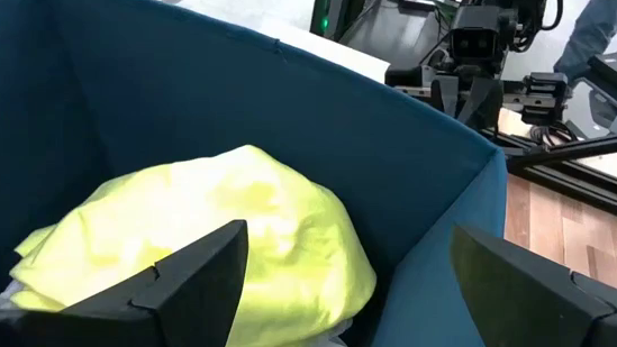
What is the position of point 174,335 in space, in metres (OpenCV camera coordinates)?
(-0.024, 0.029, 0.064)

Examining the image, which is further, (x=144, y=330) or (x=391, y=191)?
(x=391, y=191)

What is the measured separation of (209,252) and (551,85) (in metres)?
0.409

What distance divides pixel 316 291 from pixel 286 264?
0.035 meters

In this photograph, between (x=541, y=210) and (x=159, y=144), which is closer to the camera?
(x=159, y=144)

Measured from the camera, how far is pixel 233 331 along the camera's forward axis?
10.81 inches

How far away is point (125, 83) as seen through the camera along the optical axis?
0.345 meters

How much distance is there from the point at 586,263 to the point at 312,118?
487mm

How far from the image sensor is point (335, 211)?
1.082 feet

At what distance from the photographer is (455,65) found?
40.3 cm

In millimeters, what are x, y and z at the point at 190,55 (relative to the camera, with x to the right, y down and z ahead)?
(-99, -99, 309)

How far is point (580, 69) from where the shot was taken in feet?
5.500

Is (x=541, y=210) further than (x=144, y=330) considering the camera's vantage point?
Yes

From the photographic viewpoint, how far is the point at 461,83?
39.7 cm

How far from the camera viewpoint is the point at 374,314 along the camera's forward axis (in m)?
0.353

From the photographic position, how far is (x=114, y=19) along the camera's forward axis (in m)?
0.306

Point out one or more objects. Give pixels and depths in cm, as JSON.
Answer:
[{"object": "neon-yellow shirt", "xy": [282, 229], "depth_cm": 30.8}]

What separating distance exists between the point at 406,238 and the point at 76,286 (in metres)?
0.271
